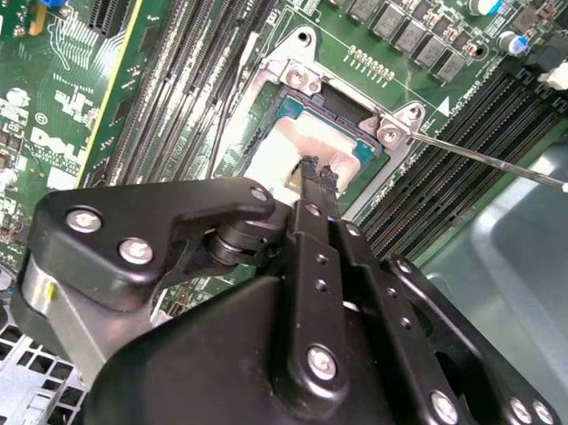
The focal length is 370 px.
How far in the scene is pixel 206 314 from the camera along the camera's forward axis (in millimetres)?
68

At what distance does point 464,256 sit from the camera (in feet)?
0.597

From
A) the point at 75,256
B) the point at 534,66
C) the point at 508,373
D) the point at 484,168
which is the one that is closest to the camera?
the point at 75,256

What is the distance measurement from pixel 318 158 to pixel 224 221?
7.2 cm

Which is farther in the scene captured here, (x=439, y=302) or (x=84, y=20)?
(x=84, y=20)

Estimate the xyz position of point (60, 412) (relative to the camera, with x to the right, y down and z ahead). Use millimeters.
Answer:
(-139, 124, 222)

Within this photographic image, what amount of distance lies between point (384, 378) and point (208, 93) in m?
0.124

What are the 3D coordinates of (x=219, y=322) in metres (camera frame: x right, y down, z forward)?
(-0.012, 0.020, 0.067)

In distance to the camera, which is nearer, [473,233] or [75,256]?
[75,256]

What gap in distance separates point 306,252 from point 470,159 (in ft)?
0.378

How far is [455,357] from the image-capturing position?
99 mm

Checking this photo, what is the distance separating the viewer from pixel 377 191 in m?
0.176

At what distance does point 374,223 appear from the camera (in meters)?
0.184

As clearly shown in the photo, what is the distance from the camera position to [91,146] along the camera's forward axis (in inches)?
5.15

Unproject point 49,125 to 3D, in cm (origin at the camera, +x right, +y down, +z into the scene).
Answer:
(-10.5, -3.9, 16.1)

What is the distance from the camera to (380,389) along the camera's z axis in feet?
0.237

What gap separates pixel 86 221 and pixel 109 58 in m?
0.105

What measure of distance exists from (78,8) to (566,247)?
0.686ft

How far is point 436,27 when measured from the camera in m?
0.136

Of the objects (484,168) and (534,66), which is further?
(484,168)

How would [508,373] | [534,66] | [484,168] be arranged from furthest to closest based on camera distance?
[484,168], [534,66], [508,373]

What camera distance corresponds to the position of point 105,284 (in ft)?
0.209

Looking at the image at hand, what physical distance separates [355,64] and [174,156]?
0.087m
